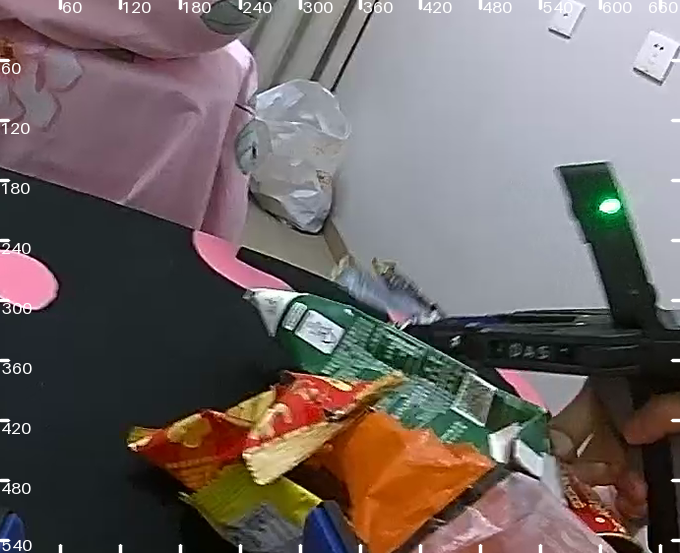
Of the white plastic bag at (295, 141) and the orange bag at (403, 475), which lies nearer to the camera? The orange bag
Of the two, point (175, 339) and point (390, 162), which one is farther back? Point (390, 162)
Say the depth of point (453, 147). 1.51m
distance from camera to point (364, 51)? 2.13m
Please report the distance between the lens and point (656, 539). 0.28m
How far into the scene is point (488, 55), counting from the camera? 1.46m
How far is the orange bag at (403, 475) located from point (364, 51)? 2.16m
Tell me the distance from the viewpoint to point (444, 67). 1.63m
